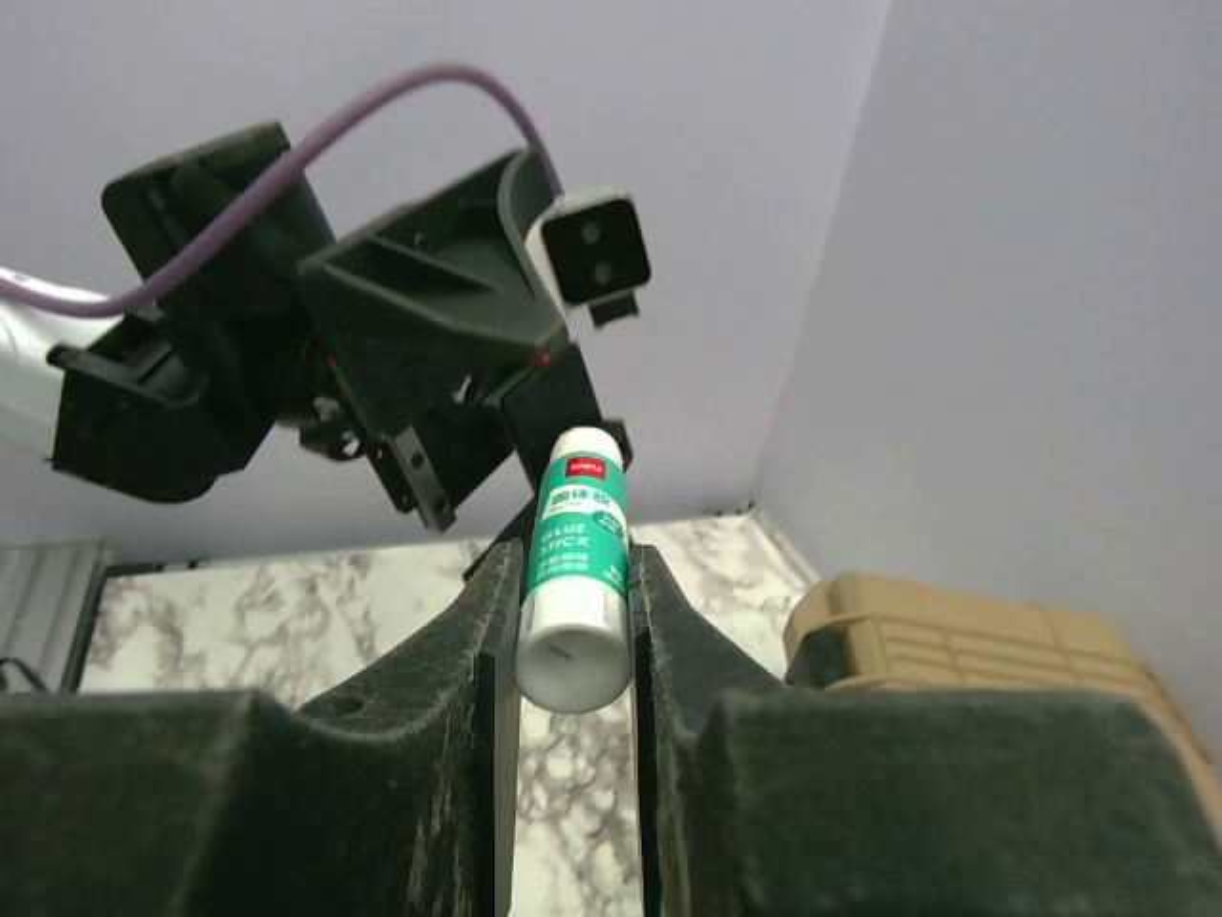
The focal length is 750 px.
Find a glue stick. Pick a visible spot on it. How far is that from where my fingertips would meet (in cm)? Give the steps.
Where the fingertips would meet: pixel (587, 562), depth ≈ 14.9 cm
Glue stick: pixel (575, 644), depth ≈ 11.7 cm
Forward = object depth − fingertip depth = 11.7 − 14.9 = -3.2 cm
Right of the fingertips ≈ -0.1 cm
Down from the fingertips ≈ 0.9 cm
Straight-line distance = √(forward² + right² + down²) = √((-3.2)² + (-0.1)² + 0.9²) = 3.3 cm
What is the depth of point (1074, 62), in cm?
55.5
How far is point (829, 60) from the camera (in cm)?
72.2
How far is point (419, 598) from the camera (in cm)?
74.8
